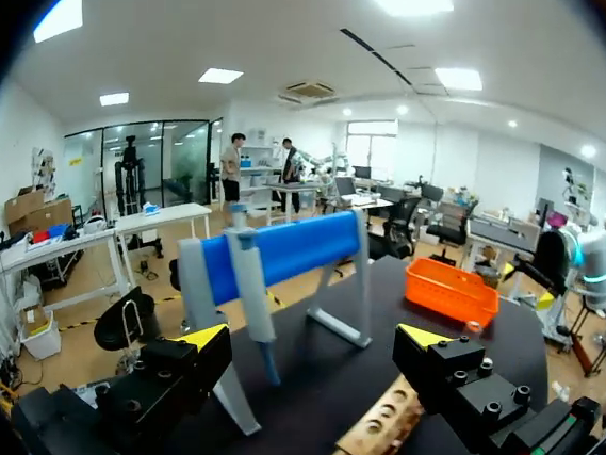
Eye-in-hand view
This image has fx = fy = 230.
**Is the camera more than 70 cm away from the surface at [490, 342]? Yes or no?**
No

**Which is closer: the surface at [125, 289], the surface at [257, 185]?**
The surface at [125, 289] is nearer the lens.

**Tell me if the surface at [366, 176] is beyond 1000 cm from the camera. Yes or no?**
No

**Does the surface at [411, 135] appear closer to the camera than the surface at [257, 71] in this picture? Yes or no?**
No

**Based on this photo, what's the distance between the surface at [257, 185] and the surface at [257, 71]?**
I get 244 cm.

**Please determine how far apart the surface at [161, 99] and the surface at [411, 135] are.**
It comes to 572 cm.

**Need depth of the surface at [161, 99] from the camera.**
Approximately 347 cm.

